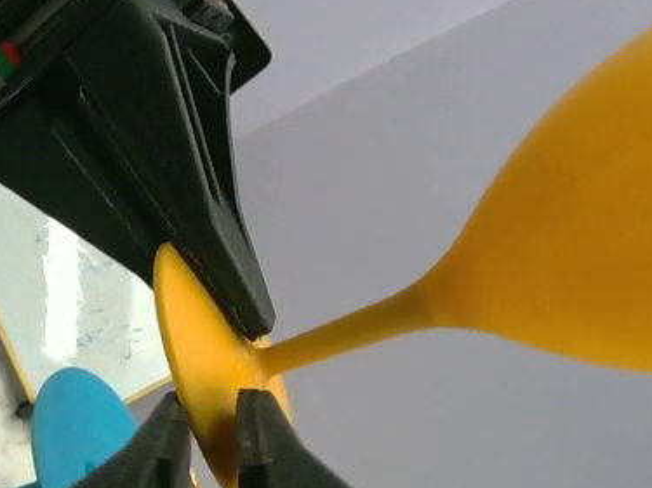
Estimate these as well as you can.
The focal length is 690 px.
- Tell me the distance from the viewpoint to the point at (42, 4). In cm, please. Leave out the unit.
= 15.2
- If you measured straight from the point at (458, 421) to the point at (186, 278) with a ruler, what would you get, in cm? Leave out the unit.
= 62.2
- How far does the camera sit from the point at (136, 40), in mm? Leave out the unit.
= 149
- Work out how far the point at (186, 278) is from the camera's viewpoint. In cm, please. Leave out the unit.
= 15.3
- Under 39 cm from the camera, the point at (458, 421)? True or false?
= false
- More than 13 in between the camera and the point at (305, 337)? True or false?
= false
